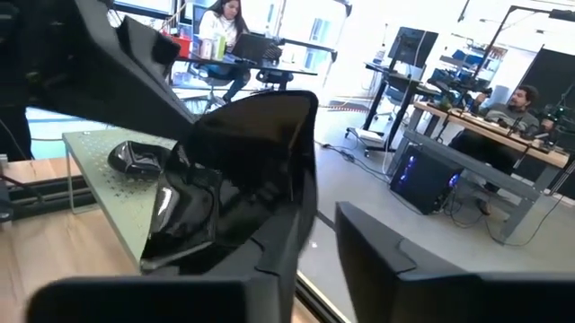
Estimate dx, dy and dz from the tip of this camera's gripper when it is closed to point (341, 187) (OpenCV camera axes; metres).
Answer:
(0.443, 0.205, 2.625)

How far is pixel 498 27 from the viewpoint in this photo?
3312 mm

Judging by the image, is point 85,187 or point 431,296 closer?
point 431,296

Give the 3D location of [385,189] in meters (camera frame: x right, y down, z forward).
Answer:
(0.931, 0.267, 2.935)

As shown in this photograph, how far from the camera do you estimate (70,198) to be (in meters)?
0.507

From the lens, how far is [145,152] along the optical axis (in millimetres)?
411

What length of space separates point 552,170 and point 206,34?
305.3 centimetres

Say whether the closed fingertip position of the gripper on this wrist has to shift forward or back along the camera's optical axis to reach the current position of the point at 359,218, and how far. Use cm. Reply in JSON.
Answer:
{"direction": "back", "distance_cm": 2.2}

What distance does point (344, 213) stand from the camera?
9.2 centimetres

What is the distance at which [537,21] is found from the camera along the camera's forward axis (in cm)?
298.7

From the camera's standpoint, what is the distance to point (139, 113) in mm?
143

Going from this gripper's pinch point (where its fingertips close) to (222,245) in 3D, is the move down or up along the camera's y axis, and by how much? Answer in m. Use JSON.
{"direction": "down", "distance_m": 0.024}

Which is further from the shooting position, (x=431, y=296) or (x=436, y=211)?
(x=436, y=211)

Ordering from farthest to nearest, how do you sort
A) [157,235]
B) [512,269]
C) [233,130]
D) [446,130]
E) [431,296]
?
[446,130], [512,269], [157,235], [233,130], [431,296]

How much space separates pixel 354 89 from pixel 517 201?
115.79 inches

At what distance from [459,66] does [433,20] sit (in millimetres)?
927

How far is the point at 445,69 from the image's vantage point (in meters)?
3.332

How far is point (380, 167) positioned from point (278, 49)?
1.728 m

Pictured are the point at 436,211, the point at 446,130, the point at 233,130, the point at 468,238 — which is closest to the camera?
the point at 233,130

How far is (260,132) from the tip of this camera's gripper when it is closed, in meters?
0.050

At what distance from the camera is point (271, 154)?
0.137 m

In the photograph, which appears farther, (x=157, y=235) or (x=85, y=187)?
(x=85, y=187)

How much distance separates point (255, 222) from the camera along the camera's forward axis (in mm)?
145

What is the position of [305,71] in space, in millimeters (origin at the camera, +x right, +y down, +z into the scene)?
(132, -966, 3060)

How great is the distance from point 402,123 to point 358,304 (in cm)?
381.4

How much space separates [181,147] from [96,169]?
11.96 inches

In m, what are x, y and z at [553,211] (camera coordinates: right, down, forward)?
(3.325, 0.614, 3.687)
